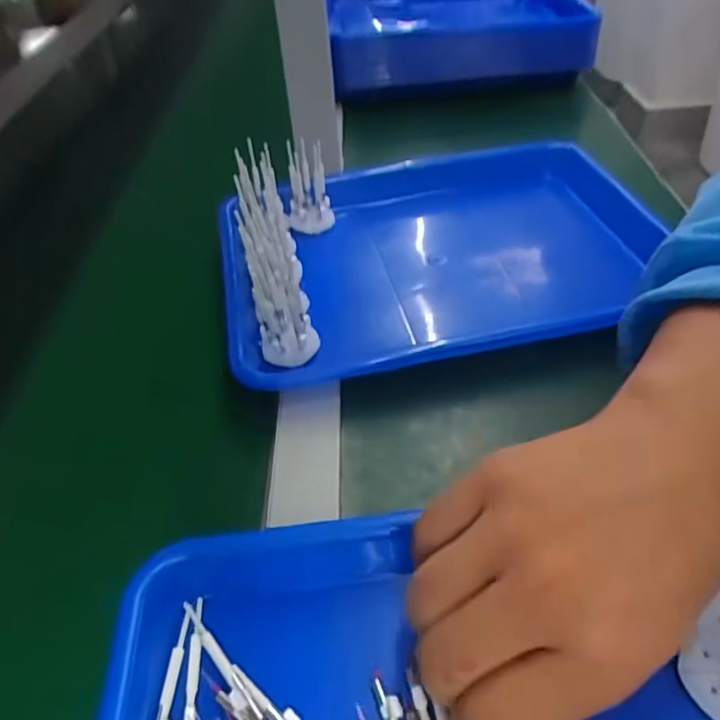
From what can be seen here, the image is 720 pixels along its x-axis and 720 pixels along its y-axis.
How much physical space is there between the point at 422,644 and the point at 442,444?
14.2cm

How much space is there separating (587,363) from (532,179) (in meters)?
0.26

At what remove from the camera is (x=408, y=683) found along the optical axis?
0.828 ft

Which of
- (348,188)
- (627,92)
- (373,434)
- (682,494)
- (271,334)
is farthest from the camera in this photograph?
(627,92)

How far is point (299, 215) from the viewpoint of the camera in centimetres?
50.4

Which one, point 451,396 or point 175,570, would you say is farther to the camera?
point 451,396

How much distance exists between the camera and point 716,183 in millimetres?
327

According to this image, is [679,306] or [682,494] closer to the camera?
[682,494]

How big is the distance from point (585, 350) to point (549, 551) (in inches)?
8.50

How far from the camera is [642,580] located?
19.2 centimetres

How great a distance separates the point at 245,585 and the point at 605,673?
0.16m

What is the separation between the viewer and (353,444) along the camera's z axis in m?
0.35

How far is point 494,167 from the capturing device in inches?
22.11

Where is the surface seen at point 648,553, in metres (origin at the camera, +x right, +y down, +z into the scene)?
(0.095, 0.064, 0.196)

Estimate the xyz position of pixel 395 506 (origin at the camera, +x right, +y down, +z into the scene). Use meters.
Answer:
(0.019, 0.080, 0.324)

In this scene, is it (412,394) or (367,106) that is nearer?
(412,394)

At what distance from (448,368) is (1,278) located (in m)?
2.19

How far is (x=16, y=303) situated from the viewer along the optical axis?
7.008 feet

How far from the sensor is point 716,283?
0.857 feet

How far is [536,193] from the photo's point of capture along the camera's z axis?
56.9 cm

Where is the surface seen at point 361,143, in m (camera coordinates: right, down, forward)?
(0.002, -0.295, 0.810)

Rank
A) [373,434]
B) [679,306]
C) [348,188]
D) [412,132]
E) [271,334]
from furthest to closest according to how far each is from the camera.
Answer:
[412,132] > [348,188] > [271,334] > [373,434] > [679,306]

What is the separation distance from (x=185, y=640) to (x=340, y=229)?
0.36 m
